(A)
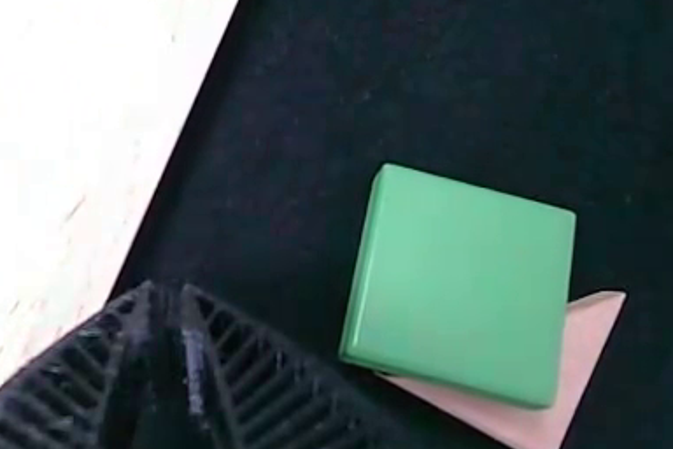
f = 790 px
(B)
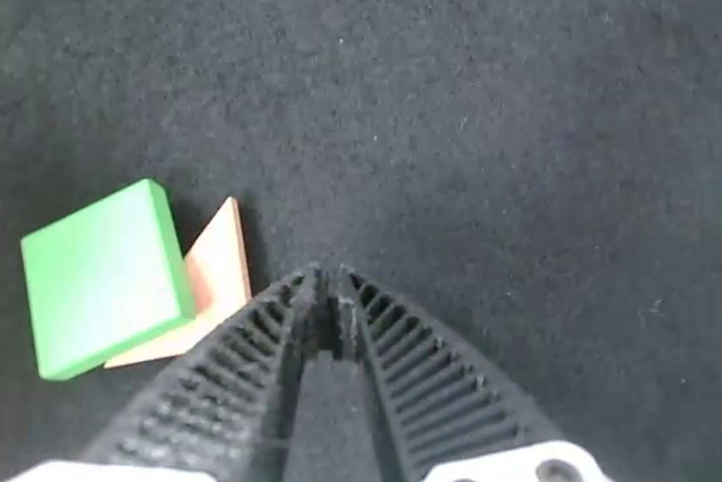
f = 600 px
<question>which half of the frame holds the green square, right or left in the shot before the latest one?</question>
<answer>right</answer>
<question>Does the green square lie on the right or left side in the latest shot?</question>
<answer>left</answer>
